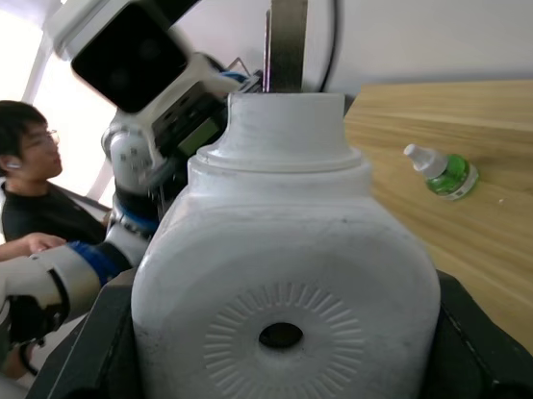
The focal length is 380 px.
[INFO] spatial distance the cap at <428, 162> to the bottle at <450, 175>: 3 cm
[INFO] the bottle at <450, 175> end-to-end length: 8 cm
[INFO] the cap end-to-end length: 5 cm
[INFO] width of the bottle at <450, 175> in scene: 4 cm
